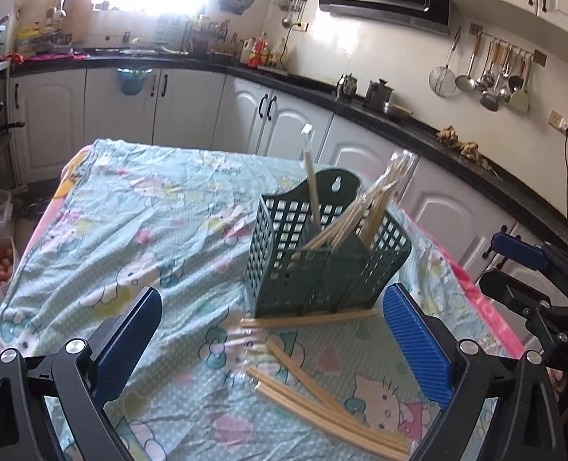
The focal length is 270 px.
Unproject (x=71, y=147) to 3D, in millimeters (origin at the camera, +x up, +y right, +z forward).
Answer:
(417, -1099, 1053)

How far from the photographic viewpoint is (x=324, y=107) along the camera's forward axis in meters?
1.025

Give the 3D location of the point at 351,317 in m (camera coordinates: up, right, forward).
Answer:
(-0.114, 0.089, 0.340)

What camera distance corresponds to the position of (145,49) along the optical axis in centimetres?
126.6

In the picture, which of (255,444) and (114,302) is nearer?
(255,444)

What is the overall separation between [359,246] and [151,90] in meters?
1.407

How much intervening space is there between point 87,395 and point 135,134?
5.141 ft

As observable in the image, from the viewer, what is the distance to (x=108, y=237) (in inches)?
12.73

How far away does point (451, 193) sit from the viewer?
0.748m

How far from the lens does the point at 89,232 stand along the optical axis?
317 millimetres

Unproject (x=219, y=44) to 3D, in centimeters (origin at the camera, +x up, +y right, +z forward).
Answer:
(138.5, -46.5, 165.2)

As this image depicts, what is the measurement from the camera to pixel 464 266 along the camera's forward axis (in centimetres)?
75.6

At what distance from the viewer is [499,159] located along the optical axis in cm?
97.7

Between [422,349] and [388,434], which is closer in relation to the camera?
[422,349]

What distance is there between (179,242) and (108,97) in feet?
3.974

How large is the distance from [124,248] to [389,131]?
0.860 metres

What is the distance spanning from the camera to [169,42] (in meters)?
1.468

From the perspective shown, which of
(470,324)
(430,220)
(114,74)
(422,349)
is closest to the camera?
(422,349)

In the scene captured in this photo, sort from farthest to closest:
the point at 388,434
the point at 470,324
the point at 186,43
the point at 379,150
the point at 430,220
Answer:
the point at 186,43 → the point at 379,150 → the point at 430,220 → the point at 470,324 → the point at 388,434

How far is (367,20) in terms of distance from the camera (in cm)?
124.7

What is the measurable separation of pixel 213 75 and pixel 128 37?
0.727 m

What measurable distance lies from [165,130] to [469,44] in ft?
5.737

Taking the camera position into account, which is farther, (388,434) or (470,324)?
(470,324)
